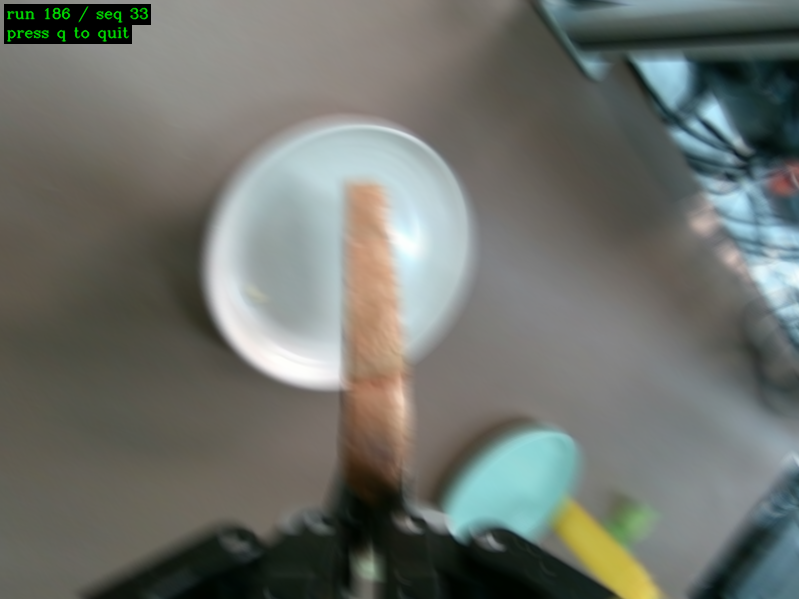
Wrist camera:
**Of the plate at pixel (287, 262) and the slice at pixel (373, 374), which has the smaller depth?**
The slice

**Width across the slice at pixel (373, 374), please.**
14 mm

